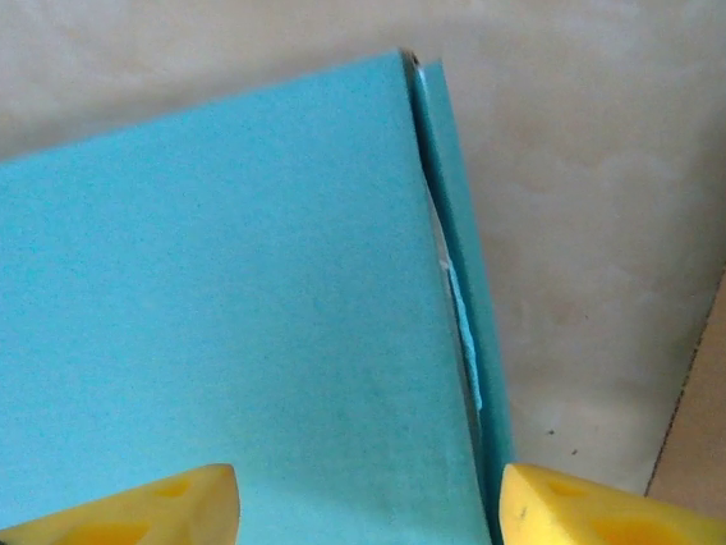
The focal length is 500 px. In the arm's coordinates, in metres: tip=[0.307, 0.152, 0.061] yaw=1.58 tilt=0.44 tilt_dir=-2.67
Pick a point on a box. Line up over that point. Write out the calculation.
Box: pixel (240, 280)
Spot straight below the gripper: (381, 466)
Error right in the image ≈ -0.032 m
Error up in the image ≈ 0.038 m
Image right, in the arm's axes = (cos(yaw), sin(yaw)) = (cos(1.58), sin(1.58)) = (-0.009, 1.000)
Image up, in the arm's axes = (-sin(yaw), cos(yaw)) = (-1.000, -0.009)
Move = error right × image right + error up × image up = -0.032 × (-0.009, 1.000) + 0.038 × (-1.000, -0.009) = (-0.038, -0.032) m
New position = tip + move = (0.307, 0.152) + (-0.038, -0.032) = (0.269, 0.120) m
Distance to move = √((-0.038)² + (-0.032)²) = 0.050 m
Lined up before moving (within 0.02 m)? 0.050 ≥ 0.02, so no
